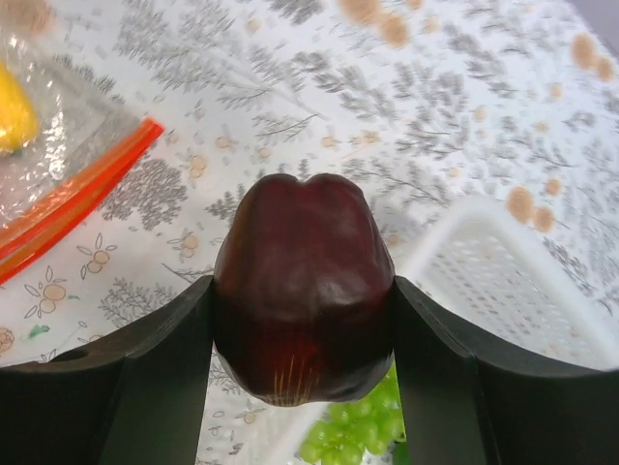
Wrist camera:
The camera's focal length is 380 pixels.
The basket — depth? Measure in cm. No need to be exact. ~30 cm.
The grapes — depth? Measure in cm. No need to be exact. ~31 cm.
The dark red fake fruit — depth? Measure in cm. No need to be exact. ~12 cm.
Before the grasp: does the dark red fake fruit fit within a 3 cm grip aperture? No.
Let me check the distance from the dark red fake fruit at (303,286) to the grapes at (358,436). Measure in cm. No need to be exact. ~24 cm.
